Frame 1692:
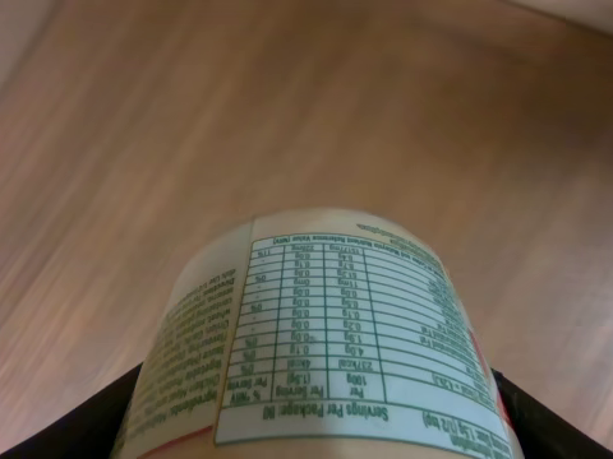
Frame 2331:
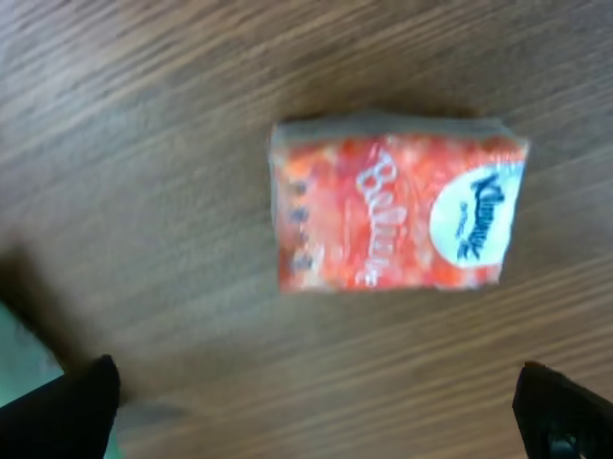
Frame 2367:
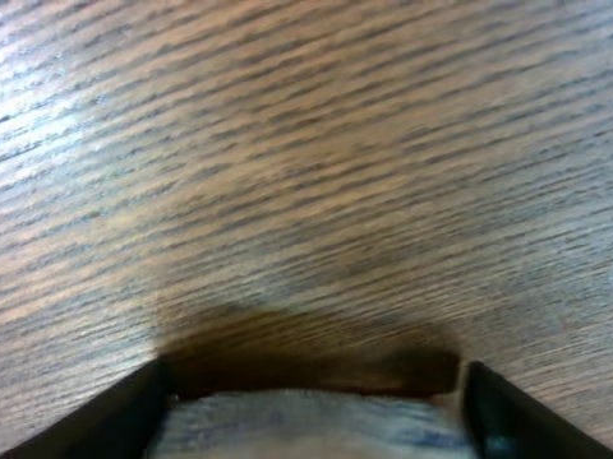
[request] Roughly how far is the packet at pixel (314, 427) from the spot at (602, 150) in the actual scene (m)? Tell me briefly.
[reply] Roughly 0.080 m in a straight line.
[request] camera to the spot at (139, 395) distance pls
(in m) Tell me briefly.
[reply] Looks like 0.078 m.
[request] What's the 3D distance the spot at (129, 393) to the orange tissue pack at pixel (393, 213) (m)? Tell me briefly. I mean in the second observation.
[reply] Around 0.159 m.
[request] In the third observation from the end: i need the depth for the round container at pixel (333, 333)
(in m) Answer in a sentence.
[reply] The camera is 0.061 m from the round container at pixel (333, 333).
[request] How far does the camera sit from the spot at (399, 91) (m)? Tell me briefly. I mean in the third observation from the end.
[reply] 0.297 m.
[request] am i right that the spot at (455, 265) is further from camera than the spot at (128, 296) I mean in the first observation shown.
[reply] nope
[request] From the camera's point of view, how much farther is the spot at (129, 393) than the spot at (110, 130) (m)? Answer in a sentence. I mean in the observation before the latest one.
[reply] I'd say 0.059 m.
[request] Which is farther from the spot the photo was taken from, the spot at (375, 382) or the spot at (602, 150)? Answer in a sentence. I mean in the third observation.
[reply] The spot at (375, 382) sits farther back.
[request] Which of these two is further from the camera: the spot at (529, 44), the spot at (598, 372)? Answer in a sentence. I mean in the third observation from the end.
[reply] The spot at (529, 44) is further away.
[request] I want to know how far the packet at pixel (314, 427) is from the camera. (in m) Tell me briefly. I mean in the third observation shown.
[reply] Maybe 0.087 m.
